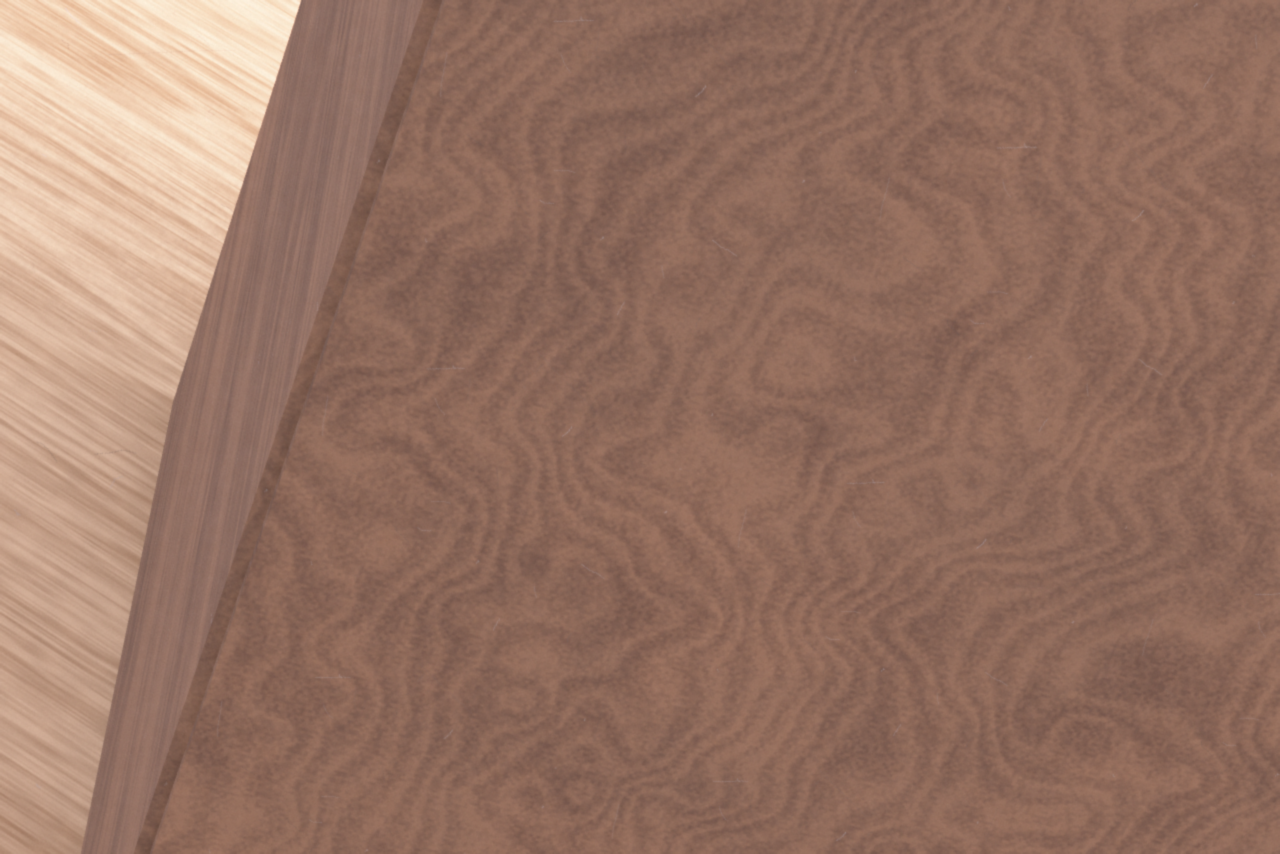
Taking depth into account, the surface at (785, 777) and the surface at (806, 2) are 0.204 m apart.
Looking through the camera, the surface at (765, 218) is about 0.916 m away.
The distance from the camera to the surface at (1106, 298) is 0.924 m.
